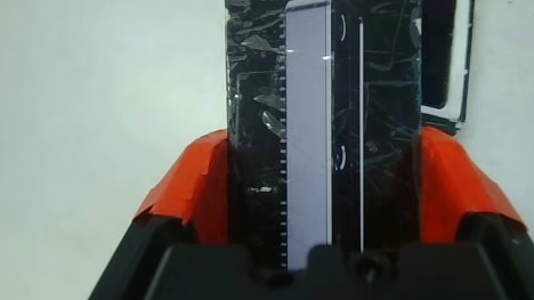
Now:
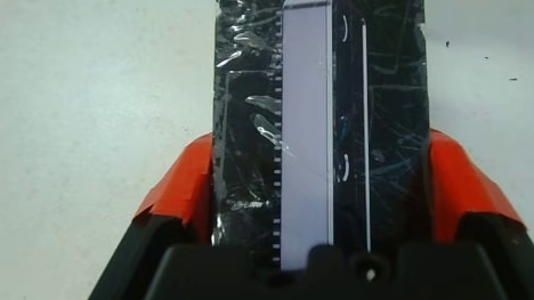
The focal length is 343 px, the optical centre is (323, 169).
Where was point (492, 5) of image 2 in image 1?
out of view
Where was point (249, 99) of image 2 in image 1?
moved
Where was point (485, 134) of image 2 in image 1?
[519, 51]
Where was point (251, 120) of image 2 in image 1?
moved
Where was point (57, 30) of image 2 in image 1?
out of view
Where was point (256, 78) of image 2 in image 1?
moved
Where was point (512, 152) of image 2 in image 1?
out of view
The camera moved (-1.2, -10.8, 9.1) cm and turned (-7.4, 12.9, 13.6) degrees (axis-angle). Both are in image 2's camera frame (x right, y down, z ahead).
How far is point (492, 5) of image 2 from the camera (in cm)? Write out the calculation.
Match in image 1: out of view, so can't triangulate
Estimated depth ~ 14.8 cm
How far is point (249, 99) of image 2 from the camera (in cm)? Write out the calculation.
Match in image 1: it moved, so can't triangulate
Estimated depth ~ 10.1 cm
